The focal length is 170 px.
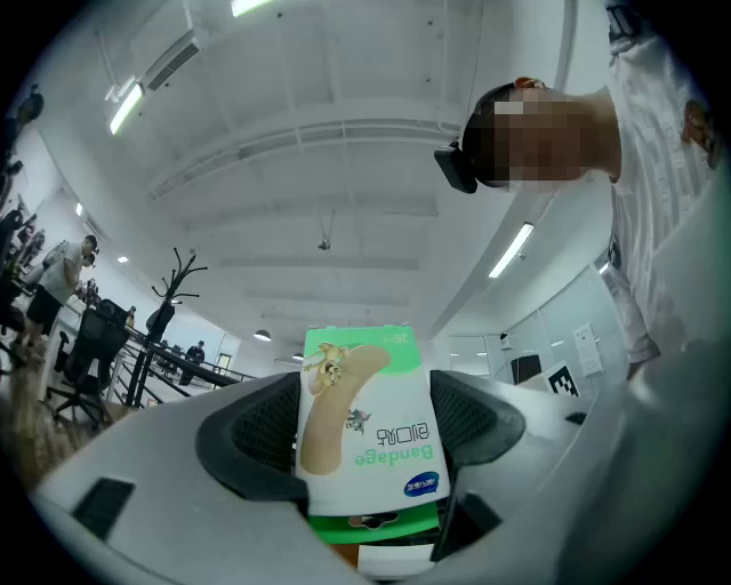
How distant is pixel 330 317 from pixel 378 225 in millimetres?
4381

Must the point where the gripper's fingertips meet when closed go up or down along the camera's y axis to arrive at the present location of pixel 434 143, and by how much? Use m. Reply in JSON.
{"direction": "up", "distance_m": 1.990}

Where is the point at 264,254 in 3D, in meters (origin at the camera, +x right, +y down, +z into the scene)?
(-2.746, -0.994, 4.228)

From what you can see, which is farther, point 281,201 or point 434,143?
point 281,201

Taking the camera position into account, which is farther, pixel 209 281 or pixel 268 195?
pixel 209 281

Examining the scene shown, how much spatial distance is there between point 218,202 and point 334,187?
8.608 feet

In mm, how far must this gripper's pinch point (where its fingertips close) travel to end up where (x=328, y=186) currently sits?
3242

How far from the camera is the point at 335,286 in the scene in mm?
5160

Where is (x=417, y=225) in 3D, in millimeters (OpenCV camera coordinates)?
(1022, -1300, 3236)

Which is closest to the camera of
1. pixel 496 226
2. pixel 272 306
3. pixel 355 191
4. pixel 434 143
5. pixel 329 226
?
pixel 496 226

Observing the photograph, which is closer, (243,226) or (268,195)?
(268,195)

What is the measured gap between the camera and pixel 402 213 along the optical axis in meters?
2.974

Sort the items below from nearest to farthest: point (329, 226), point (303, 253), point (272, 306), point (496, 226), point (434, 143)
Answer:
point (496, 226), point (434, 143), point (329, 226), point (303, 253), point (272, 306)

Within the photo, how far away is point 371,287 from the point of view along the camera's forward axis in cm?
509.0

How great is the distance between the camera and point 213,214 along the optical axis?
119.41 inches

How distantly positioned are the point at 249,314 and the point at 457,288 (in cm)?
753.0

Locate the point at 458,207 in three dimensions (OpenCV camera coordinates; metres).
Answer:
(1.292, -1.169, 2.108)

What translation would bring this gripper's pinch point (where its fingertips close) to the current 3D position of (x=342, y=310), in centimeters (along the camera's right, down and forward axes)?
(-87.5, 64.7, 607.0)

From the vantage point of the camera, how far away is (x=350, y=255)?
163.17 inches

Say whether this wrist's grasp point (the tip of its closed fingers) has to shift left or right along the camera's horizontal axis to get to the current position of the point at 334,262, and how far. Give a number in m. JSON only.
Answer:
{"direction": "left", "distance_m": 0.826}

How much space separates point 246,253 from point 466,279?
516.7 cm

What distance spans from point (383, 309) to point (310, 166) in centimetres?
469.4

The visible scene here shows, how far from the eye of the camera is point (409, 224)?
3.241 metres

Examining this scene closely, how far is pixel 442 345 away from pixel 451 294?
2188 mm

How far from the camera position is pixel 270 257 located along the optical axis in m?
4.344

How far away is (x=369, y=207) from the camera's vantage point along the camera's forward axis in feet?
9.797

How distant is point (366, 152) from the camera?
2.161 metres
